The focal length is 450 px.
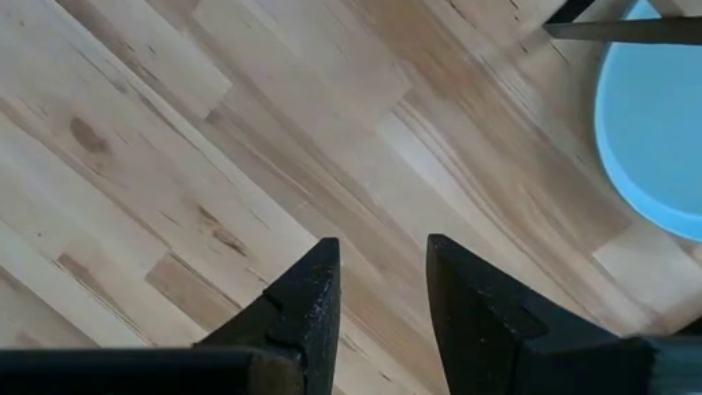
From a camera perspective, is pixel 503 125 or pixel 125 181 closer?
pixel 503 125

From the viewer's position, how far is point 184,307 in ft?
1.206

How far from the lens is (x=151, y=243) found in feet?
1.148

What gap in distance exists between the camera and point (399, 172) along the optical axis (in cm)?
30.6

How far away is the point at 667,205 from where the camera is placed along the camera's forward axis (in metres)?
0.282

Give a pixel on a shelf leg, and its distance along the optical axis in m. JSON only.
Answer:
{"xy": [662, 26], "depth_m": 0.137}

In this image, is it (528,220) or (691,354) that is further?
(528,220)

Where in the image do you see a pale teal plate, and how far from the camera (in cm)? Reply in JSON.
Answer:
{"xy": [688, 124], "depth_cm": 26.8}

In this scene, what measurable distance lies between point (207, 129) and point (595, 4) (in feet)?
0.852

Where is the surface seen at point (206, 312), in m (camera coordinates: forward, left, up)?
(0.366, 0.119, -0.094)

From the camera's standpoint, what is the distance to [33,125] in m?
0.326

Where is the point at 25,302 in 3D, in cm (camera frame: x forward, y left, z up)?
(38.5, 28.6, -9.2)

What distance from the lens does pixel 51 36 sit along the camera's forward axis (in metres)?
0.301

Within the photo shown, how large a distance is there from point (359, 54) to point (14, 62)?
0.824 feet

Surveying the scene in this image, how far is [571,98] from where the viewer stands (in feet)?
0.909

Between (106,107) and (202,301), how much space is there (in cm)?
16.7

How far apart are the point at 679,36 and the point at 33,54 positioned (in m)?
0.374

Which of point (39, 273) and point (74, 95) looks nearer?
point (74, 95)

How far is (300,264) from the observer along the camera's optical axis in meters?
0.089
